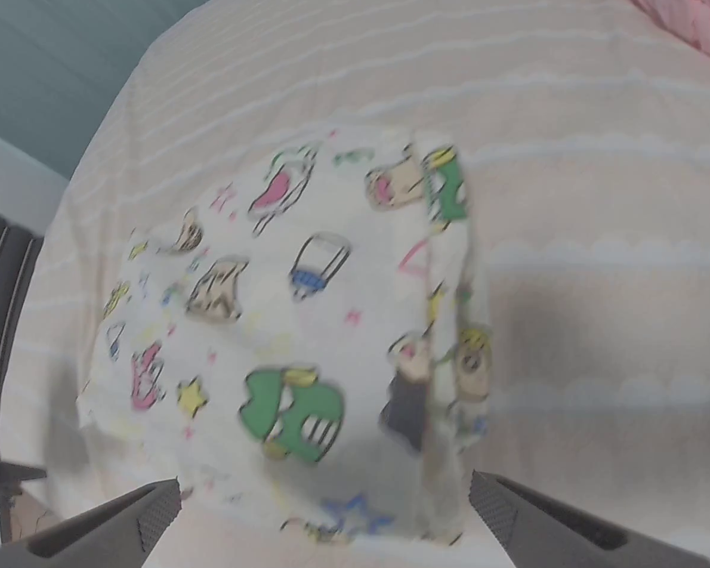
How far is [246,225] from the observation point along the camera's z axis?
0.595 feet

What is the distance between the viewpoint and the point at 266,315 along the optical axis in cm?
14.9

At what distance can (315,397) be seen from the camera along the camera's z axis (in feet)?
0.412

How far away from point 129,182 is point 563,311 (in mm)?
516

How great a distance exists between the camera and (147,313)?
186mm

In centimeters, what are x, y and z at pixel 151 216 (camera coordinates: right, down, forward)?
(-23.0, -8.5, 31.0)

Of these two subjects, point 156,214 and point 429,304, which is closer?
point 429,304

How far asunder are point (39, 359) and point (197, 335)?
1.432ft

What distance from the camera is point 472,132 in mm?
209

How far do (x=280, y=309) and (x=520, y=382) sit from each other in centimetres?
12.4

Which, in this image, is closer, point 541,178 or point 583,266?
point 583,266

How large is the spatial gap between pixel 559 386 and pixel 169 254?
265mm

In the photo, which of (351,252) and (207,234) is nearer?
(351,252)

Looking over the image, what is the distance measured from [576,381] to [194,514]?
245mm

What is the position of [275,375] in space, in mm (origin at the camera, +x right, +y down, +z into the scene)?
(-36, 41, 132)

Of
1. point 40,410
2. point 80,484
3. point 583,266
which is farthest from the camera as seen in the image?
point 40,410

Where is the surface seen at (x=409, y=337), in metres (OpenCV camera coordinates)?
(0.024, 0.023, 0.134)

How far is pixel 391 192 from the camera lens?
0.161 meters

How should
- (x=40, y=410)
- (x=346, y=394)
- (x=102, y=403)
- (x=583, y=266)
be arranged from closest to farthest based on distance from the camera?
(x=346, y=394), (x=583, y=266), (x=102, y=403), (x=40, y=410)

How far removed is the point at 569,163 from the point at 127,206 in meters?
0.473

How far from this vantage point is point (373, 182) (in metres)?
0.164

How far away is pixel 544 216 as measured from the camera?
0.553 ft

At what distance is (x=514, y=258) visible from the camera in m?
0.165
